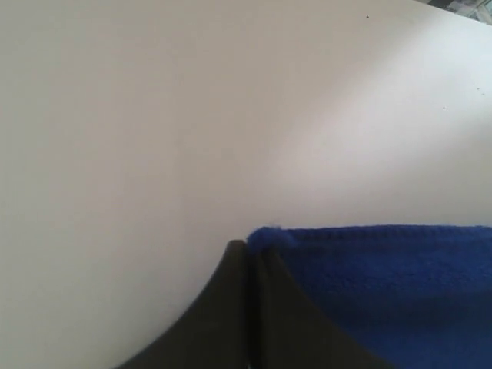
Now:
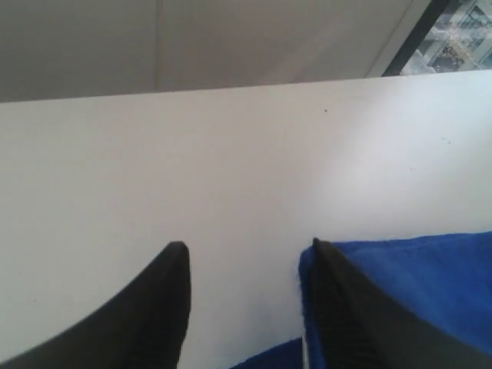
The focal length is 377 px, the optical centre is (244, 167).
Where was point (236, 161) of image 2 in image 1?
[261, 44]
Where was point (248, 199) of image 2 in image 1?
[267, 90]
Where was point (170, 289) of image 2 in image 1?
on the gripper
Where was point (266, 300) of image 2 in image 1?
[269, 202]
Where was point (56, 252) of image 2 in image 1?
[19, 75]
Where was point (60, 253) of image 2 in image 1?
[24, 77]
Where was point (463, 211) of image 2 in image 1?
[485, 171]
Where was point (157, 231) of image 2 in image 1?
[154, 91]
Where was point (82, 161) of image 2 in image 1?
out of view
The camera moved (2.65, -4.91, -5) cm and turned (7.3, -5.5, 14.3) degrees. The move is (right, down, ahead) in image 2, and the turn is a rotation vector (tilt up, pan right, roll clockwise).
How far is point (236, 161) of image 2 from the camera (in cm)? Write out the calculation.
Match in image 1: (261, 44)
Lens distortion: small
Corrected for the turn = (261, 44) rotated by (-7.3, 5.5, -14.3) degrees = (272, 90)
Shift in y = 90 − 161 = -71 px
Pixels from centre = 90 − 167 = -77 px
Depth = (focal length × move down − pixels from centre × move ahead) / shift = (377 × (-4.91) − (-77) × (-5)) / (-71) = (-1851.07 − 385) / (-71) = -2236.07 / (-71) = 31.5 cm
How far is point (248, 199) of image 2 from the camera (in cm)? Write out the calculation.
Match in image 1: (267, 90)
Lens distortion: small
Corrected for the turn = (267, 90) rotated by (-7.3, 5.5, -14.3) degrees = (289, 130)
Shift in y = 130 − 199 = -69 px
Pixels from centre = 130 − 167 = -37 px
Depth = (focal length × move down − pixels from centre × move ahead) / shift = (377 × (-4.91) − (-37) × (-5)) / (-69) = (-1851.07 − 185) / (-69) = -2036.07 / (-69) = 29.5 cm
